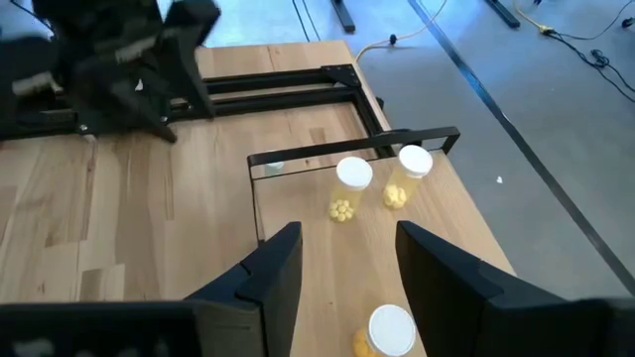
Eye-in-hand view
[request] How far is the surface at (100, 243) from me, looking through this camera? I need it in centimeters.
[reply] In camera coordinates, the surface at (100, 243) has a depth of 38.3 centimeters.
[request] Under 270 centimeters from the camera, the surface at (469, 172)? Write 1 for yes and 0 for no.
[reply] 1
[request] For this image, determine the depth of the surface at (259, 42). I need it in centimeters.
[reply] The camera sees the surface at (259, 42) at a depth of 201.5 centimeters.
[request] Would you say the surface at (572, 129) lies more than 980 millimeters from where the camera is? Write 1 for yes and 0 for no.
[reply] 1
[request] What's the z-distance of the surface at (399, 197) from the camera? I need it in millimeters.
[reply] In this image, the depth of the surface at (399, 197) is roughly 277 millimeters.
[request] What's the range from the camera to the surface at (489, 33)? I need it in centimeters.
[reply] The distance from the camera to the surface at (489, 33) is 237.7 centimeters.
